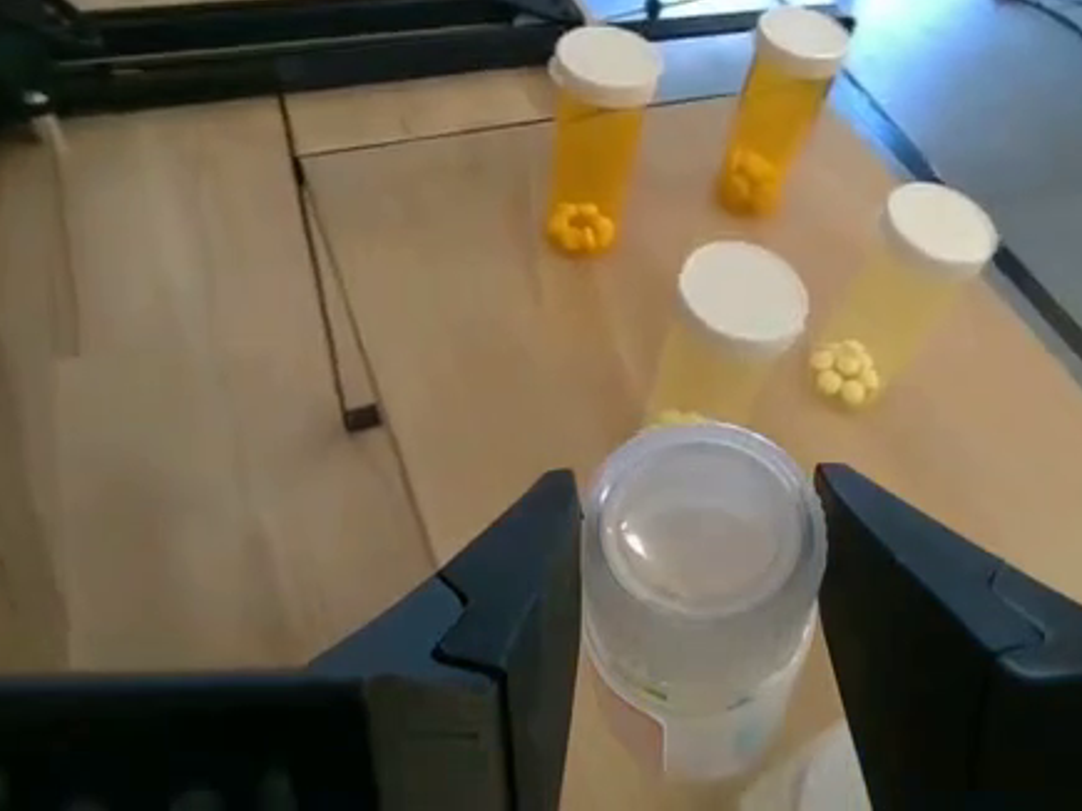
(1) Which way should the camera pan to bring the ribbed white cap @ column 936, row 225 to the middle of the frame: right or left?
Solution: Right
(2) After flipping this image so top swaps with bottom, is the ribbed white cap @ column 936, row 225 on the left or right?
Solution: Right
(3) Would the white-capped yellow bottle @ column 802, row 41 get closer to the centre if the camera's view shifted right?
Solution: Yes
